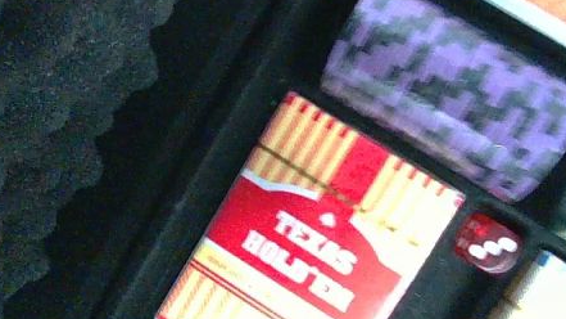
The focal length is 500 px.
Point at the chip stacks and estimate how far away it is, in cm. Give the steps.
Location: (453, 81)
Edge pixels: (343, 29), (562, 156)
Size in the image = √((562 − 343)² + (156 − 29)²) = 253 px
Physical size ≈ 7.1 cm
Distance = focal length × physical size / size in the image = 500 × 7.1 / 253 = 14.0 cm
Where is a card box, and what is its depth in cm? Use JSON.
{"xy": [312, 255], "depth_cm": 16.4}
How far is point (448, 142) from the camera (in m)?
0.148
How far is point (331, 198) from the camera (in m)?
0.163
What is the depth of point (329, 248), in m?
0.164
